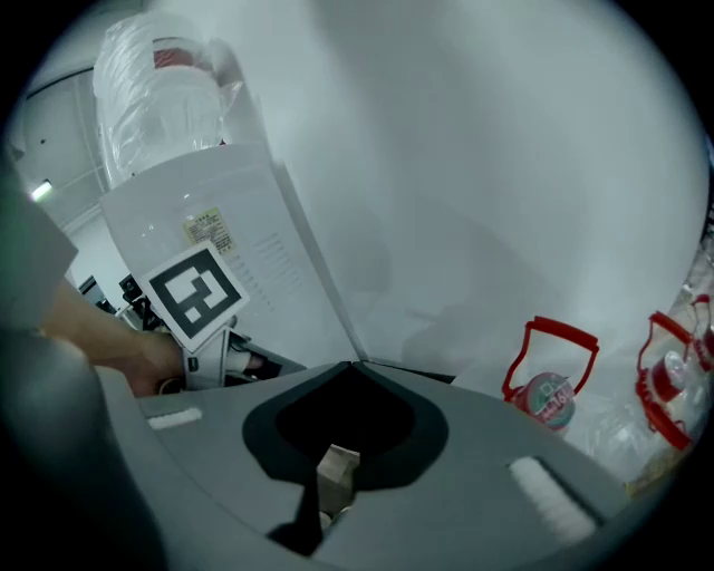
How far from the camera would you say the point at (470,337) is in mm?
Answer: 338 mm.
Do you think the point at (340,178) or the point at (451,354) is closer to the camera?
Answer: The point at (340,178).
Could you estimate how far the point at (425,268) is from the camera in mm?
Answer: 291 mm.
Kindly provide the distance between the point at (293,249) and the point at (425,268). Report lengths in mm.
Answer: 251 mm.
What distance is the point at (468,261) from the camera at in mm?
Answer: 245 mm.
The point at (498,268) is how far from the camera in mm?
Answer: 225 mm.
